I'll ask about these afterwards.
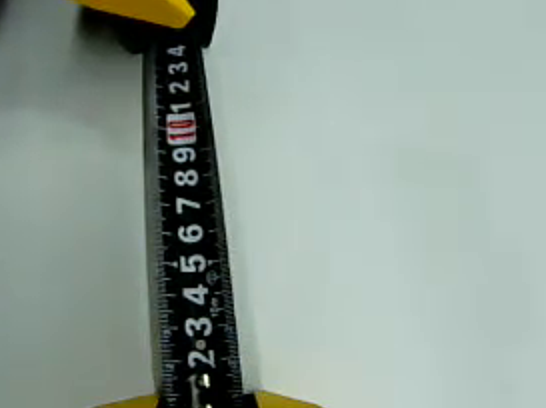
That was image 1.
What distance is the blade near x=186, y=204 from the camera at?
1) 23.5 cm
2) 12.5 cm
2
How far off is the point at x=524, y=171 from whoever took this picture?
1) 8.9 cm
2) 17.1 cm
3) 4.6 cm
2
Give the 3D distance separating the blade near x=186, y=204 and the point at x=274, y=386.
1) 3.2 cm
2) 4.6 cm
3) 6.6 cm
3
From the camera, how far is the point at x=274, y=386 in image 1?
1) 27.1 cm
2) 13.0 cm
2
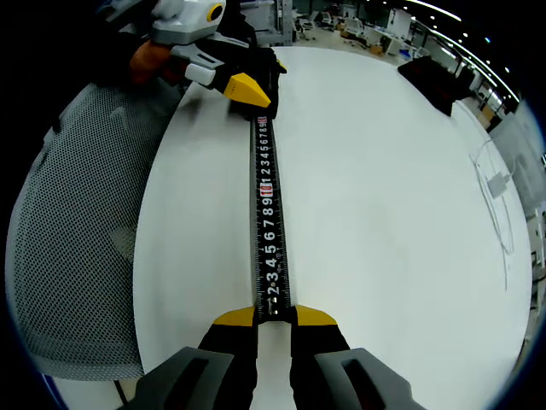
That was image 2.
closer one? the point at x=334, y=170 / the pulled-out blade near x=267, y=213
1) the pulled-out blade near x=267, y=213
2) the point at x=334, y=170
1
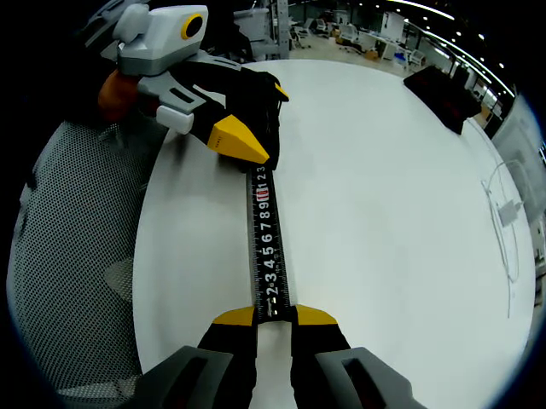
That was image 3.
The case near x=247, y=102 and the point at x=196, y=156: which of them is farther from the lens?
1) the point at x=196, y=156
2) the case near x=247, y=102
1
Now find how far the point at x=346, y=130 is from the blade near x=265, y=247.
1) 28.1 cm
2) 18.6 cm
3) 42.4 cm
2
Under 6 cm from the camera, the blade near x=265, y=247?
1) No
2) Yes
1
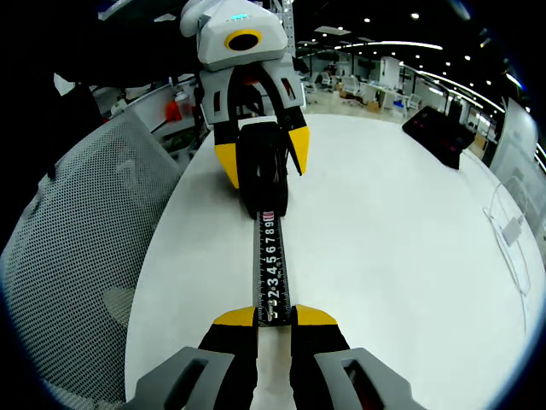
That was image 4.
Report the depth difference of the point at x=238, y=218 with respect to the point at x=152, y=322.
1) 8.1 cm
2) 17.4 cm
1
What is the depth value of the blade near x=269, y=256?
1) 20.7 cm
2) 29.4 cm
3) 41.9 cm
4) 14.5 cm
4
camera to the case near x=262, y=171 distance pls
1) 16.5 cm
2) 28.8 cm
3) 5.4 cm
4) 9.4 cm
1
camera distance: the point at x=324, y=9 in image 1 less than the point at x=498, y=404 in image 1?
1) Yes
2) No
2
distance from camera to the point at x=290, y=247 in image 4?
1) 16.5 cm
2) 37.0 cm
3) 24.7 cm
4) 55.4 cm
1
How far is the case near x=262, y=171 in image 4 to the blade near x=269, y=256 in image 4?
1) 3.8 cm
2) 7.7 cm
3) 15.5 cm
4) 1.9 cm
2
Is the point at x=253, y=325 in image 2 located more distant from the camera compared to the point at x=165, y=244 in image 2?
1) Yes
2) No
2
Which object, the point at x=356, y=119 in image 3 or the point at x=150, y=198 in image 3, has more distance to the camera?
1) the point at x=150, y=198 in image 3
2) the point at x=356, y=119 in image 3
2
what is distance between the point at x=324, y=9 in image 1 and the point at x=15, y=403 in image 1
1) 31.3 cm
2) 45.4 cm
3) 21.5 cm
3
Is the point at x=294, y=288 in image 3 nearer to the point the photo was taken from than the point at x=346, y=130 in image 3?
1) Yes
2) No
1
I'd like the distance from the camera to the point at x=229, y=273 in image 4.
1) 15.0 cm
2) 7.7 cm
1
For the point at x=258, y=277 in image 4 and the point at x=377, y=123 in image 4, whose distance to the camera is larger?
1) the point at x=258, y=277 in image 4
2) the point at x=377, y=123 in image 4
2
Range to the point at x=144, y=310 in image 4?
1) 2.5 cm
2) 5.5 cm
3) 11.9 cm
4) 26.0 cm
3
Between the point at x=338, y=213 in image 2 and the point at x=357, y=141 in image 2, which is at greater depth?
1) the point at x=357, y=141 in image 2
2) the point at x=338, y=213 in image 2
1
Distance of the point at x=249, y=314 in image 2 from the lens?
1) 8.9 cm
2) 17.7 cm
1
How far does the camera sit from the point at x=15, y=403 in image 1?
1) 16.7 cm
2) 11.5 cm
2
